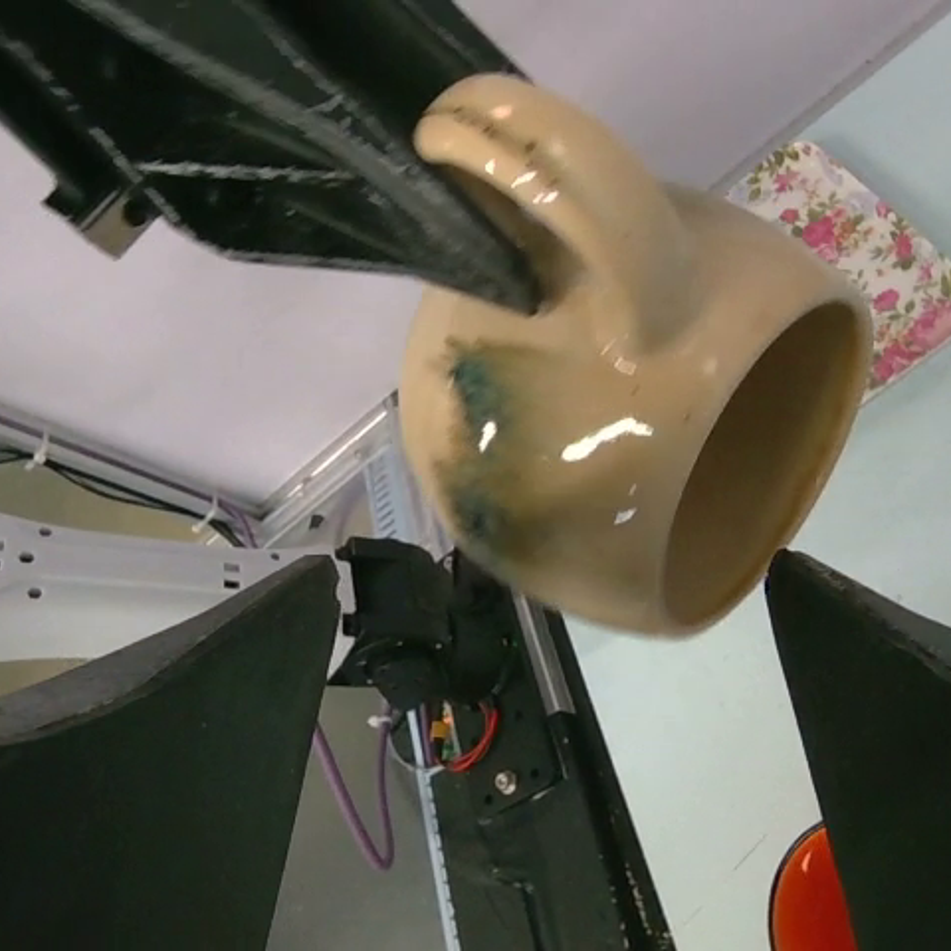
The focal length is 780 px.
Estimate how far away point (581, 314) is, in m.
0.136
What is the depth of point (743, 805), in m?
0.415
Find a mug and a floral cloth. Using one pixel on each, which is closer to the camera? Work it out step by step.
Mug: pixel (621, 446), depth ≈ 13.4 cm
Floral cloth: pixel (797, 189), depth ≈ 54.8 cm
Comparison: 13.4 < 54.8
Closer: mug
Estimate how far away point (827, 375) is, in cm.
17.7
